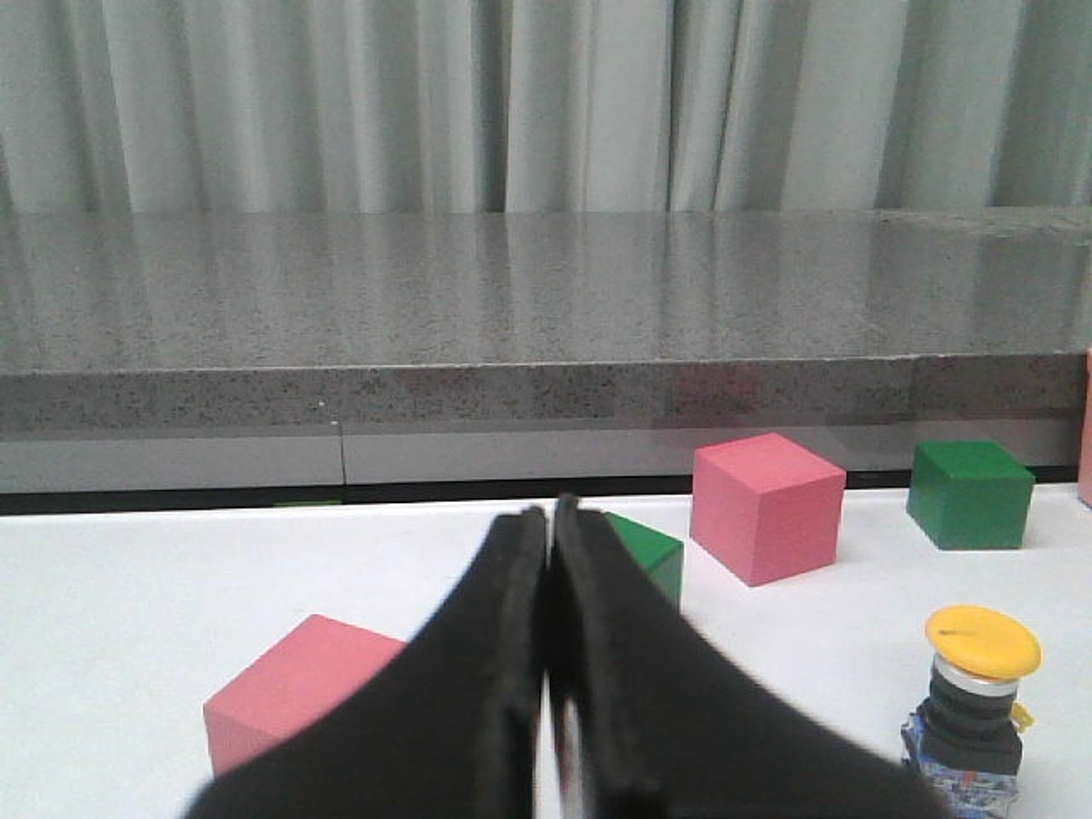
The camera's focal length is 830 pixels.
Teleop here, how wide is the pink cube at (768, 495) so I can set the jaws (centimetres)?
about 8.1 cm
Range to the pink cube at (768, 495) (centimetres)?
about 44.6 cm
